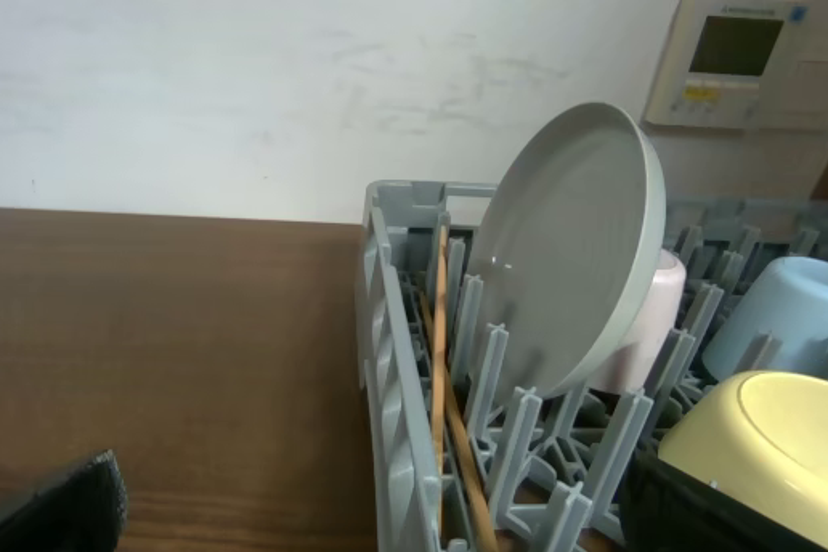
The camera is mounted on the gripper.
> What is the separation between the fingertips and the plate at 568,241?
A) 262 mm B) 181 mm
A) 262 mm
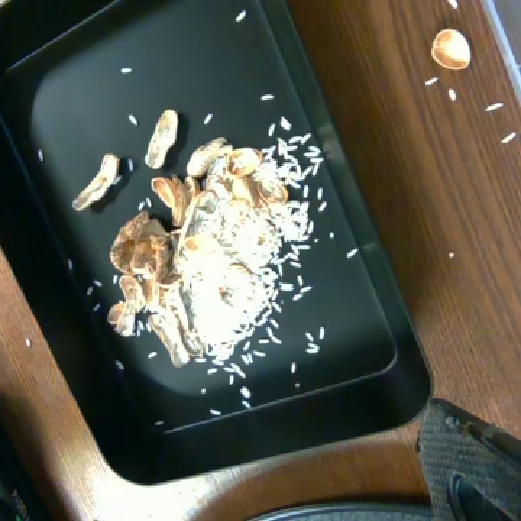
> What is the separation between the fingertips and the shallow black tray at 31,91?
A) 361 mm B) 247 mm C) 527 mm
B) 247 mm
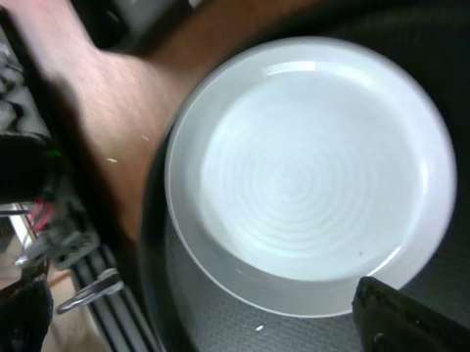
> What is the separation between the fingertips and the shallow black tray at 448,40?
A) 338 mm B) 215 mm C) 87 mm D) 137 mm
B) 215 mm
